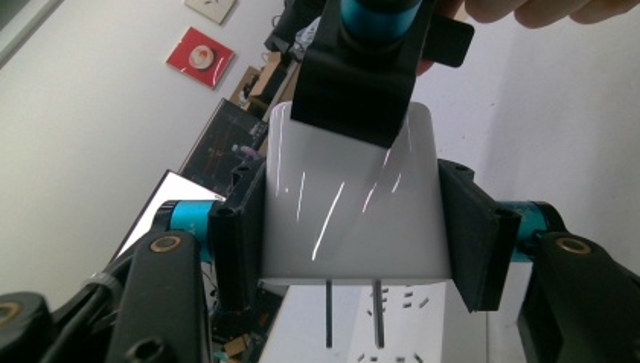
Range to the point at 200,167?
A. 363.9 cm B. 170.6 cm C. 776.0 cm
B
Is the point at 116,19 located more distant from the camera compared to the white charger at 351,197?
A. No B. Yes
B
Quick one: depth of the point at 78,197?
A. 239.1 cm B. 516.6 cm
A
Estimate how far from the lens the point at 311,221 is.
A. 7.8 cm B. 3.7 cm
A
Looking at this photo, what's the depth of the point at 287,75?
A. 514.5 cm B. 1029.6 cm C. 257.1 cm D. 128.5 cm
C
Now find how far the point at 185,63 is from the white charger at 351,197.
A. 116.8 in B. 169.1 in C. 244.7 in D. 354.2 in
A
